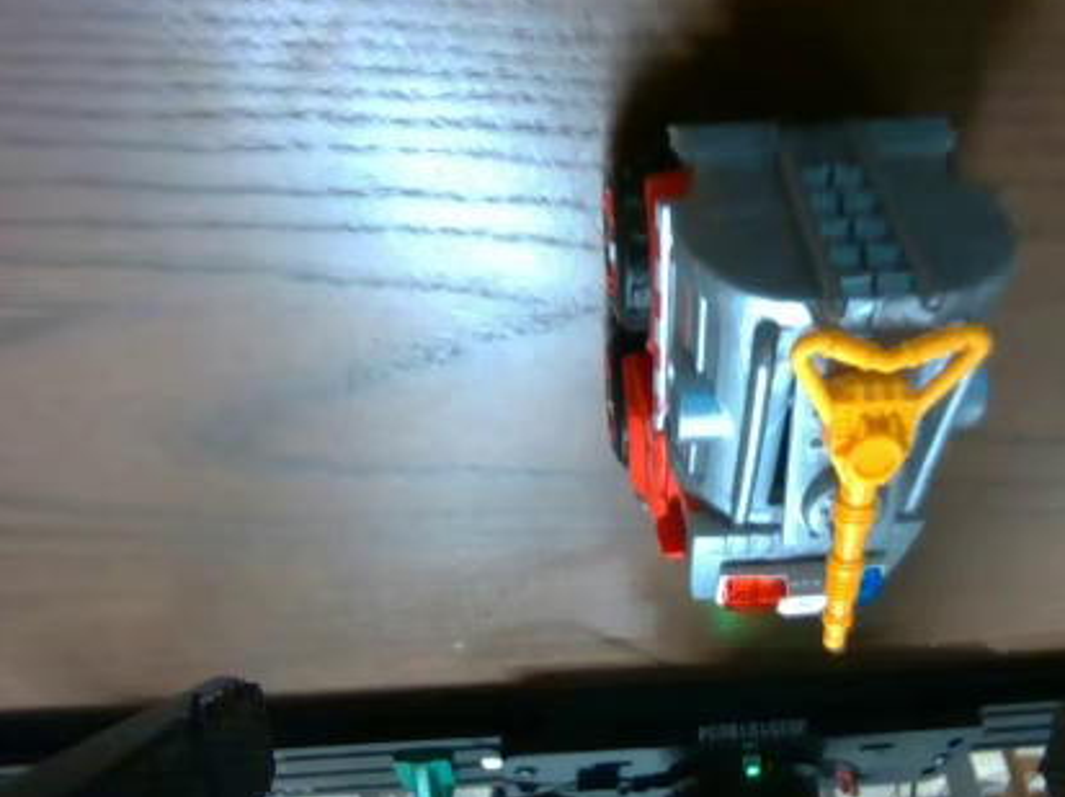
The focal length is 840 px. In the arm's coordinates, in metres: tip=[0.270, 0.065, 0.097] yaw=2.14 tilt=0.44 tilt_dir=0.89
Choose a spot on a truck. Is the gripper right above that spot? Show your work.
Truck: pixel (808, 254)
Going straight down, the gripper lands at: (572, 211)
Error right in the picture ~ 0.028 m
Error up in the picture ~ 0.029 m, ignoring height (the point only appears below the landing spot because of the viewpoint)
Picture right, in the arm's axes = (cos(yaw), sin(yaw)) = (cos(2.14), sin(2.14)) = (-0.539, 0.842)
Picture up, in the arm's axes = (-sin(yaw), cos(yaw)) = (-0.842, -0.539)
Move = error right * picture right + error up * picture up = 0.028 * (-0.539, 0.842) + 0.029 * (-0.842, -0.539) = (-0.040, 0.008) m
Target = tip + move = (0.270, 0.065) + (-0.040, 0.008) = (0.230, 0.073) m
Length of the move = sqrt((-0.040)**2 + 0.008**2) = 0.041 m
Lined up (within 0.02 m)? 0.041 >= 0.02, so no
